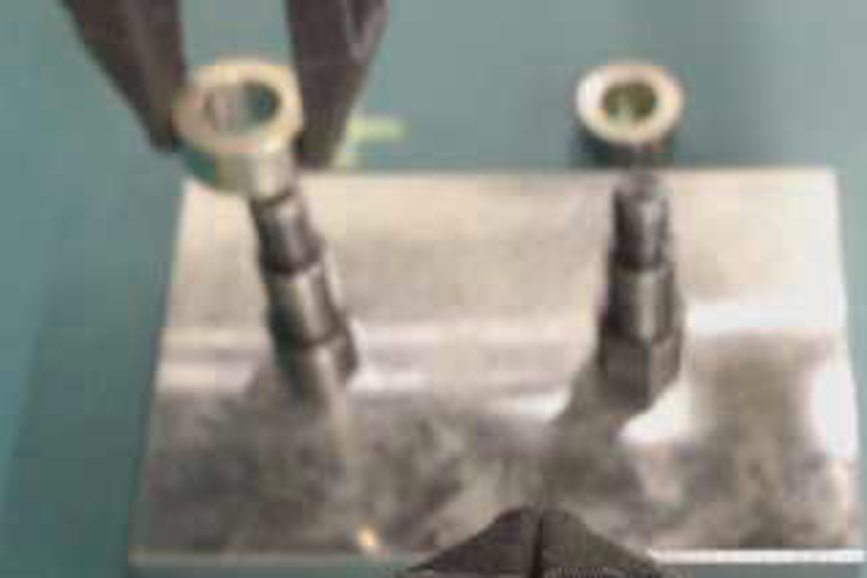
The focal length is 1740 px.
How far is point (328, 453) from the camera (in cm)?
37.1
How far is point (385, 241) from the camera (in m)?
0.40
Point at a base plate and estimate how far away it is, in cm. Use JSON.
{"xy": [478, 413], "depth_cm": 37.5}
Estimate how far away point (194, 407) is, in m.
0.38
